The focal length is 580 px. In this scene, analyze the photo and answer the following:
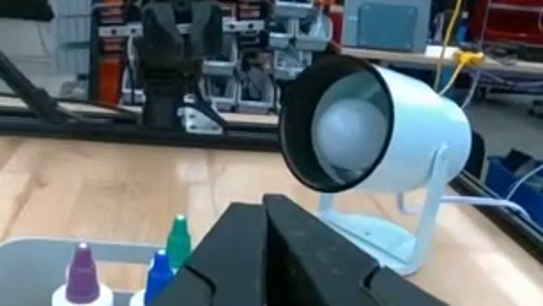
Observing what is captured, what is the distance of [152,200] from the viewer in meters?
0.593

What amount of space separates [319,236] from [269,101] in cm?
223.9

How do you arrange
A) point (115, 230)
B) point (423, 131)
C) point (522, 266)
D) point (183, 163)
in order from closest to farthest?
point (423, 131) → point (115, 230) → point (522, 266) → point (183, 163)

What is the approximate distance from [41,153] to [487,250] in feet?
1.650

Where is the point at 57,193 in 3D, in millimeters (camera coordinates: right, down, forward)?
(-222, 42, 576)

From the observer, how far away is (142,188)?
619mm

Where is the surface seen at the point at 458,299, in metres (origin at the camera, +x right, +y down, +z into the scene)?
(0.150, 0.118, 0.493)

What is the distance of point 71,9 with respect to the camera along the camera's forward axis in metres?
2.498

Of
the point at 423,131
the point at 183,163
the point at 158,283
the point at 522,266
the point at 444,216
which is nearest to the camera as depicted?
the point at 158,283

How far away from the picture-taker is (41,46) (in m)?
3.398

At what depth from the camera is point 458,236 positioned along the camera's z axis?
0.607 m

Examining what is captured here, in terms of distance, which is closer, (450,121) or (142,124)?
(450,121)

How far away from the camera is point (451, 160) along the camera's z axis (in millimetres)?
500

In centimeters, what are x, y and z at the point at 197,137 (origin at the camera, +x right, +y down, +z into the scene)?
(-10.1, -2.2, 76.4)

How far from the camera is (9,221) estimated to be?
0.507 m

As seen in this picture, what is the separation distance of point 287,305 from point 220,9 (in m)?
0.524

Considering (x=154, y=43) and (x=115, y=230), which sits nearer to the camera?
(x=115, y=230)

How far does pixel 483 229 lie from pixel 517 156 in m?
2.466

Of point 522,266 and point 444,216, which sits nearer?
point 522,266

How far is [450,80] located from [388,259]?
1.899m

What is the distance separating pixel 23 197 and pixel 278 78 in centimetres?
177.7

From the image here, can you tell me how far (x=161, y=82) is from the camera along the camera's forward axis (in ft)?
2.412

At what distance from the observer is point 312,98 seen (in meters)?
0.513
